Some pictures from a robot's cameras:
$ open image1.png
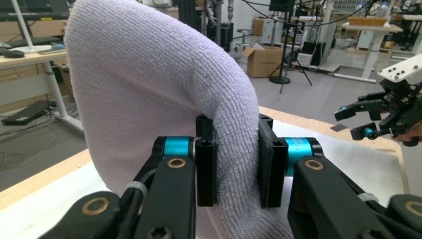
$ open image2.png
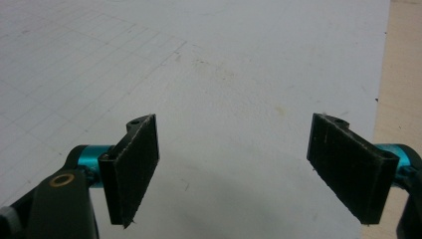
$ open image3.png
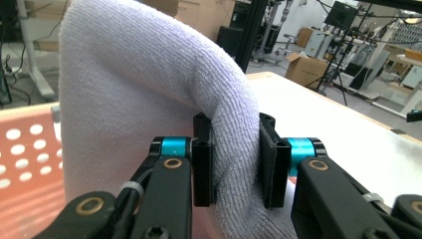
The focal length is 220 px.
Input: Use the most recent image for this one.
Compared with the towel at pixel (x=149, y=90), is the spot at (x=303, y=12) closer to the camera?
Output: no
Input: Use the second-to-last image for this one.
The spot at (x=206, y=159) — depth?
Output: 0.15 meters or so.
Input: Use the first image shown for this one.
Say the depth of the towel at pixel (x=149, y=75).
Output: Around 0.09 meters.
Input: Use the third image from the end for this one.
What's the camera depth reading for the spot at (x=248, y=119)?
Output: Around 0.09 meters.
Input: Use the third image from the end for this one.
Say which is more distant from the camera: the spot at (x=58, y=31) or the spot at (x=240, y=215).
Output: Probably the spot at (x=58, y=31).
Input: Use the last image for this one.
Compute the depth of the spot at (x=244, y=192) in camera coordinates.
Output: Roughly 0.08 meters.
